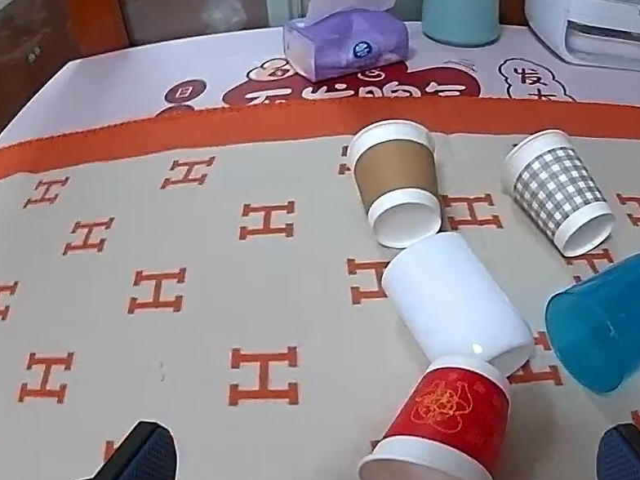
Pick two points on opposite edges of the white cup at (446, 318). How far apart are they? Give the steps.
Physical size ≈ 6.0 cm
Opposite edges: (416, 341), (496, 283)
Size in pixels = sqrt((496 - 416)^2 + (341 - 283)^2) = 99 px
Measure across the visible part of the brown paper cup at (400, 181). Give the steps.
Physical size ≈ 6.1 cm
Opposite edges: (359, 195), (435, 170)
Size in pixels = sqrt((435 - 359)^2 + (195 - 170)^2) = 80 px
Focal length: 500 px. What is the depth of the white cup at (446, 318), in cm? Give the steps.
Depth = focal length * physical size / size in pixels = 500 * 6.0 / 99 = 30.3 cm
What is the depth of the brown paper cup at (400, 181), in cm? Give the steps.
Depth = focal length * physical size / size in pixels = 500 * 6.1 / 80 = 38.1 cm
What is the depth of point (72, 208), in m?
0.43
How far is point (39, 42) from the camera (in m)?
1.47
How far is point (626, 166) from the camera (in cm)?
47.3
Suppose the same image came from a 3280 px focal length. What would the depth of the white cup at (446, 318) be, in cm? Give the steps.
Depth = focal length * physical size / size in pixels = 3280 * 6.0 / 99 = 198.8 cm
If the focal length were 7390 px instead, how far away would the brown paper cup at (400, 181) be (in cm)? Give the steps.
Depth = focal length * physical size / size in pixels = 7390 * 6.1 / 80 = 563.5 cm
